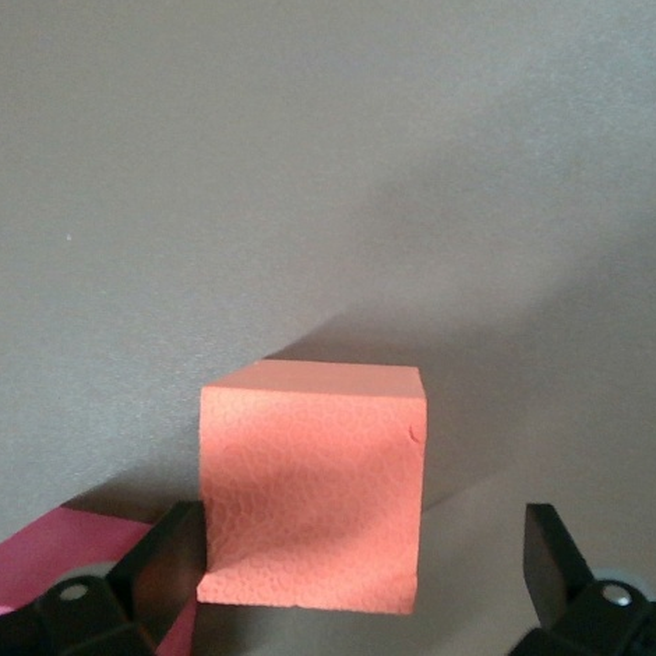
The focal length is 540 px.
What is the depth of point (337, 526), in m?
0.143
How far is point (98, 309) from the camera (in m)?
0.199
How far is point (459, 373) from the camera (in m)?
0.203
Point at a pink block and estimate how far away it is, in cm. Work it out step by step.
Position in the image: (314, 445)
Edges: (201, 479), (420, 491)
Apparent size = sqrt((420 - 201)^2 + (491 - 479)^2) = 219 px
Physical size ≈ 5.8 cm
Depth = focal length * physical size / apparent size = 540 * 5.8 / 219 = 14.3 cm
